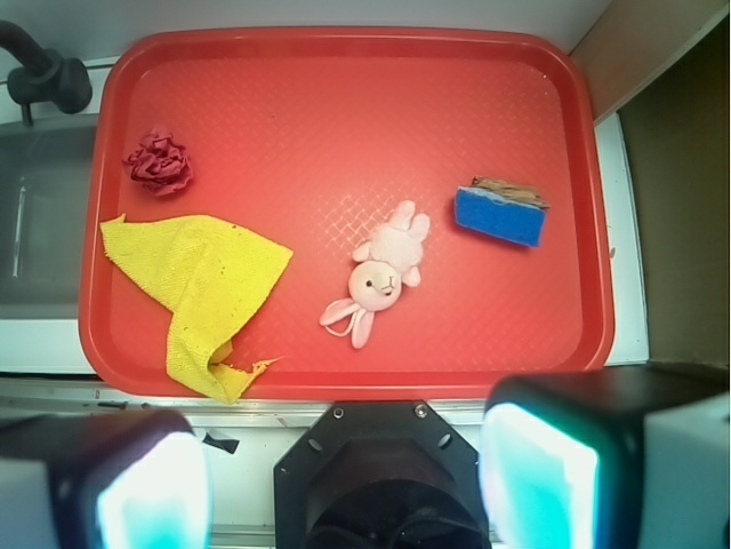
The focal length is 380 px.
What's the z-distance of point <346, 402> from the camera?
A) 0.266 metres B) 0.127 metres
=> A)
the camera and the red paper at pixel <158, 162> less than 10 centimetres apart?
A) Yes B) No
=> B)
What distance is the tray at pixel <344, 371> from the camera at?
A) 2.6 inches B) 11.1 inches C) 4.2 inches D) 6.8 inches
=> B)
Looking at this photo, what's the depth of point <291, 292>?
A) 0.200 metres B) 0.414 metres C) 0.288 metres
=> C)
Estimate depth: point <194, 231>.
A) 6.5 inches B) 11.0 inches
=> B)
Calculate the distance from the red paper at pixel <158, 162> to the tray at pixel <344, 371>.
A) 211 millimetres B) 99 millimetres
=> A)
